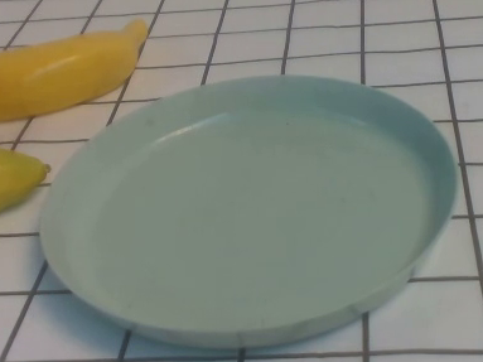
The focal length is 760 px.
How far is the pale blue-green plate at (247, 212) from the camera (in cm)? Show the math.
Physical span: about 18.8 cm
Opposite edges: (44, 249), (455, 177)
Span in the image = sqrt((455 - 44)^2 + (249 - 177)^2) = 417 px
Depth = focal length * physical span / span in the image = 760 * 18.8 / 417 = 34.3 cm
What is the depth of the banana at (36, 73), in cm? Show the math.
Physical span: about 3.8 cm
Opposite edges: (32, 47), (43, 113)
Span in the image = sqrt((43 - 32)^2 + (113 - 47)^2) = 67 px
Depth = focal length * physical span / span in the image = 760 * 3.8 / 67 = 43.1 cm
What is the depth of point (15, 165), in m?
0.378
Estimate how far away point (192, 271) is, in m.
0.340
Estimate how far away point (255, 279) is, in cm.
33.2
